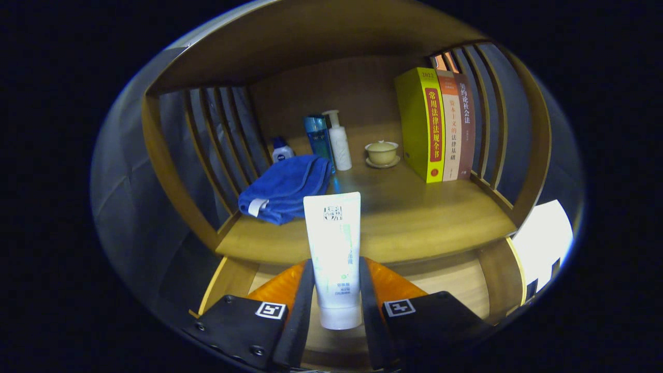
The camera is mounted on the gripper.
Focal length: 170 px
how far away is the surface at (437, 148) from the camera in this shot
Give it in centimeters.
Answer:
29.9 centimeters
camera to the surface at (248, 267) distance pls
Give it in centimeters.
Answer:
34.3 centimeters
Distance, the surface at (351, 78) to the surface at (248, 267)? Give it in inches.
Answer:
25.3 inches
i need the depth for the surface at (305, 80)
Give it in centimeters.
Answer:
38.5 centimeters
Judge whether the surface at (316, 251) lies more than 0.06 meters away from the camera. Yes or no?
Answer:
yes
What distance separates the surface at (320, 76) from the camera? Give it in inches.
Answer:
14.8 inches
